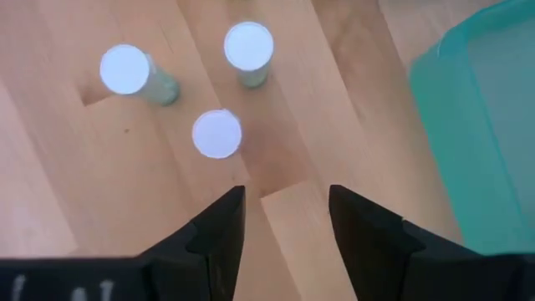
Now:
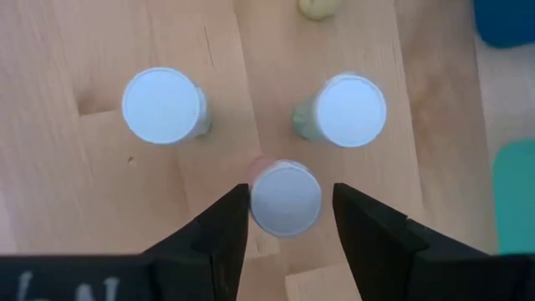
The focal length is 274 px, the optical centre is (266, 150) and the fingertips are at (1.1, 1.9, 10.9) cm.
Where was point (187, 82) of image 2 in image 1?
[139, 51]
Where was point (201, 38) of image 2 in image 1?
[159, 31]
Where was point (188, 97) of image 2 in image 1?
[141, 61]
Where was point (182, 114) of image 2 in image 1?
[138, 73]
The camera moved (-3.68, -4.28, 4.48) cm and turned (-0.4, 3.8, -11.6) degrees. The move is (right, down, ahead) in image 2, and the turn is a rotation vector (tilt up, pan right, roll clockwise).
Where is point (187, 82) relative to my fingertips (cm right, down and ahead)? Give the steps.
In image 1: (139, 51)
Lens distortion: small
Without the rotation = (139, 51) rotated by (0.4, -3.8, 11.6) degrees = (140, 19)
Parallax in y = 19 - 82 = -63 px
Pixels from centre = 19 - 150 = -131 px
Depth = (focal length * move down - pixels from centre * move ahead) / parallax = (274 * (-4.28) - (-131) * 4.48) / (-63) = (-1172.72 - (-586.88)) / (-63) = -585.84 / (-63) = 9.3 cm
Right of the camera = (x - centre x) * depth / focal length = (187 - 266) * 9.3 / 274 = -2.7 cm
Down from the camera = (y - centre y) * depth / focal length = (82 - 150) * 9.3 / 274 = -2.3 cm
Offset = (right, down, depth) - fingertips = (-2.7, -2.3, 9.3) - (1.1, 1.9, 10.9) = (-3.8, -4.2, -1.6) cm
Between the fingers? no
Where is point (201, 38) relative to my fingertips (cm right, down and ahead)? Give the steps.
In image 1: (159, 31)
Lens distortion: small
Without the rotation = (159, 31) rotated by (0.4, -3.8, 11.6) degrees = (165, 4)
Parallax in x = 165 - 201 = -36 px
Pixels from centre = 165 - 266 = -101 px
Depth = (focal length * move right - pixels from centre * move ahead) / parallax = (274 * (-3.68) - (-101) * 4.48) / (-36) = (-1008.32 - (-452.48)) / (-36) = -555.84 / (-36) = 15.4 cm
Right of the camera = (x - centre x) * depth / focal length = (201 - 266) * 15.4 / 274 = -3.7 cm
Down from the camera = (y - centre y) * depth / focal length = (38 - 150) * 15.4 / 274 = -6.3 cm
Offset = (right, down, depth) - fingertips = (-3.7, -6.3, 15.4) - (1.1, 1.9, 10.9) = (-4.8, -8.2, 4.5) cm
Between the fingers? no
